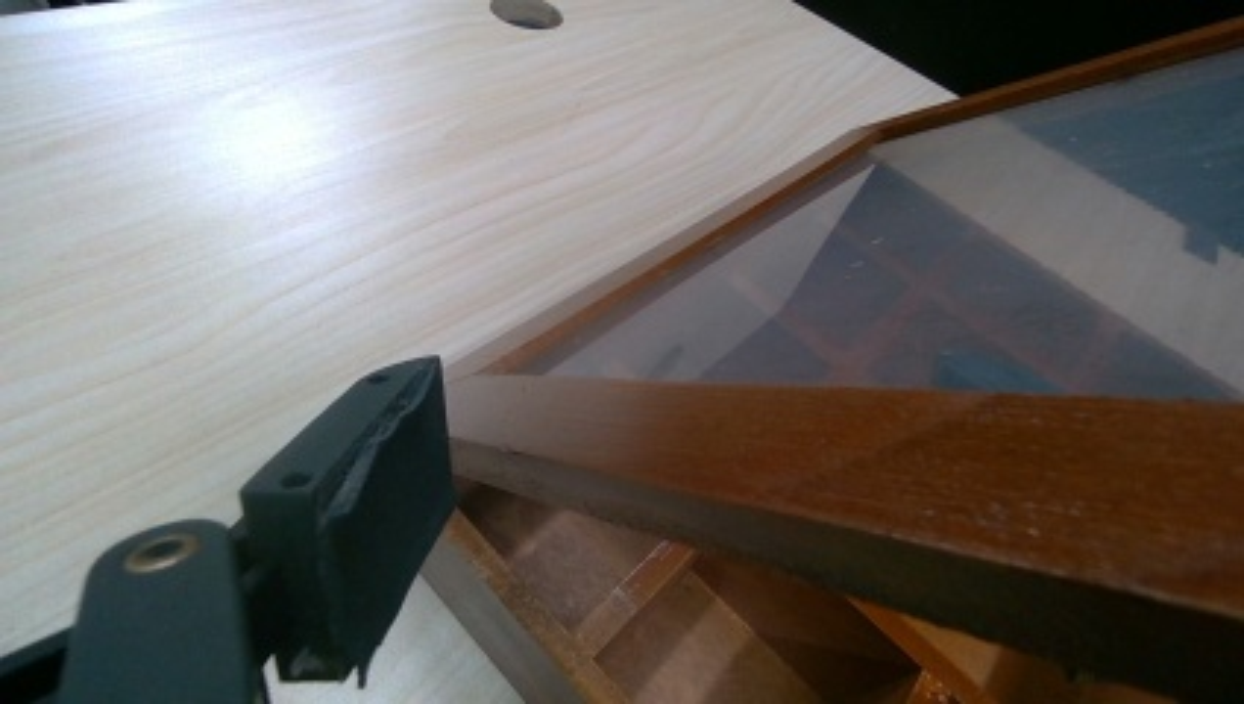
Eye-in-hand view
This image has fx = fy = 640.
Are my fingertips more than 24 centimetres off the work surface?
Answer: No.
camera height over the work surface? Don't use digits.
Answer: Twenty centimetres.
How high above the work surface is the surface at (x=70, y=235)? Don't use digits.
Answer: Zero centimetres.
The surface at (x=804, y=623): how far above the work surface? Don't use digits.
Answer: Two centimetres.
